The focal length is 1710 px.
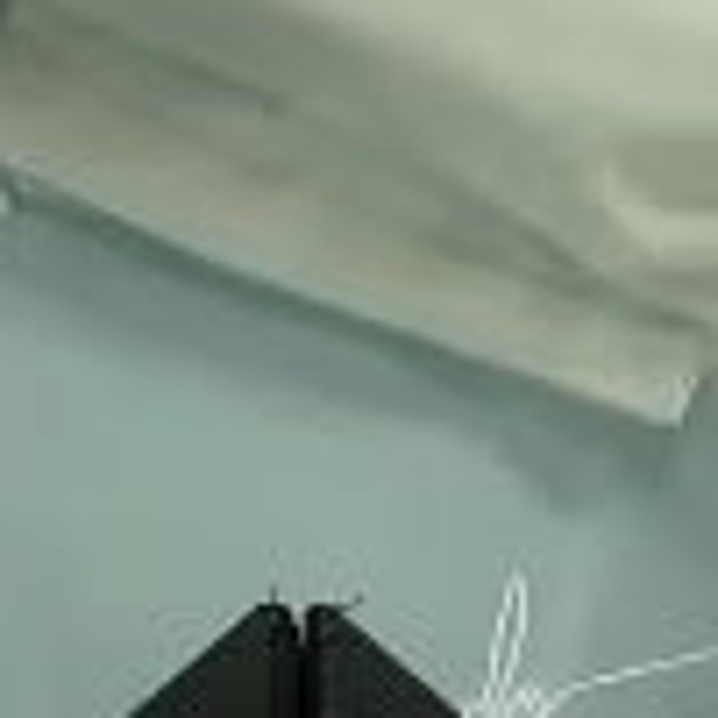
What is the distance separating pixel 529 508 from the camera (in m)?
0.377

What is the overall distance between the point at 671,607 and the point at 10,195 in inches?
7.27

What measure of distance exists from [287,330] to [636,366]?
94 mm

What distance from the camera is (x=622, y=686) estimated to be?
38.9 centimetres

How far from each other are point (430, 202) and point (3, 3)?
0.330ft

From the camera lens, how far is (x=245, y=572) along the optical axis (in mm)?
336

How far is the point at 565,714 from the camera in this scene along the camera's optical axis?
0.380 metres

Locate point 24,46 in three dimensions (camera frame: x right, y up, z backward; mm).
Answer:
(-62, 58, -315)

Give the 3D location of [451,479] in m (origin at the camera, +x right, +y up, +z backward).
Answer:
(0.020, -0.026, -0.365)

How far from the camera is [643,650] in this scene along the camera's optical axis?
394 millimetres

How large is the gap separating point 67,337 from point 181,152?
0.044 m

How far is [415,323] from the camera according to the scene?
0.362 meters

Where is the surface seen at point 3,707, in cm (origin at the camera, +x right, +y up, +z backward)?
(-6.4, -6.3, -30.6)

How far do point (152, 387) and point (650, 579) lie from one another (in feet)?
0.444

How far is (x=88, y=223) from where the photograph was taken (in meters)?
0.321

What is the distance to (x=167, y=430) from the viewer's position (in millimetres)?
328

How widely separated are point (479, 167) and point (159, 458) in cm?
9.7

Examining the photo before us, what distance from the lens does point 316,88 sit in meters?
0.349
